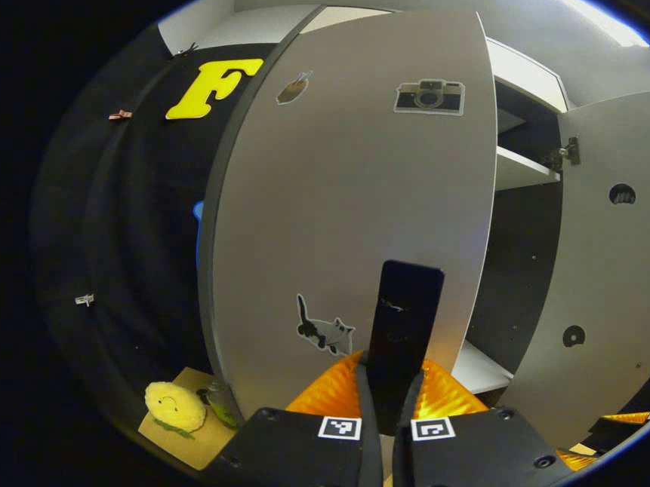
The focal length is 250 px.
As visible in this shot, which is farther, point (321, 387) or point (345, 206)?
point (345, 206)

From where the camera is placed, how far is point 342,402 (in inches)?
3.25

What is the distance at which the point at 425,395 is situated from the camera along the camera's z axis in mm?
80

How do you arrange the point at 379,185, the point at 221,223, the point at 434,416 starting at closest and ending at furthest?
the point at 434,416 < the point at 379,185 < the point at 221,223

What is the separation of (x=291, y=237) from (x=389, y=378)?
0.106 meters

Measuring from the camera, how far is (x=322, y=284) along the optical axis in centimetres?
14.7

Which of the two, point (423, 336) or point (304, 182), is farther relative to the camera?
point (304, 182)

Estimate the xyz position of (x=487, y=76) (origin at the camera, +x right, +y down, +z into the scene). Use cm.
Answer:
(9.8, -13.3, 9.7)

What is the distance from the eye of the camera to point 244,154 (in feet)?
0.517

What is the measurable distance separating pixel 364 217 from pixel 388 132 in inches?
2.46

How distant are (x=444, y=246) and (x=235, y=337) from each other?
0.534 ft

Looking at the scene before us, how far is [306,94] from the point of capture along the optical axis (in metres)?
0.146

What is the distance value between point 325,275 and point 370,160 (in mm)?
83

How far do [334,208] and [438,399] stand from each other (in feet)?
0.415

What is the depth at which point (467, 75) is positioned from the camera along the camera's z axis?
0.340 feet

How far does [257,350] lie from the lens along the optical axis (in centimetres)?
16.2

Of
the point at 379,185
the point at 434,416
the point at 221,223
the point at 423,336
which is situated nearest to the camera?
the point at 434,416

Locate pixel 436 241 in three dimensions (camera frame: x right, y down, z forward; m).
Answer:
(0.061, -0.001, 0.122)

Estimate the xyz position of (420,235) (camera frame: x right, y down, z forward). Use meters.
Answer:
(0.052, -0.005, 0.125)

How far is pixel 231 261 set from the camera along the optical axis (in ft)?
0.521

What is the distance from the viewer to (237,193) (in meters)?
0.159

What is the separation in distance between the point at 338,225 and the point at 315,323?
73mm

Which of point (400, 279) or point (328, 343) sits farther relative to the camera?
point (328, 343)
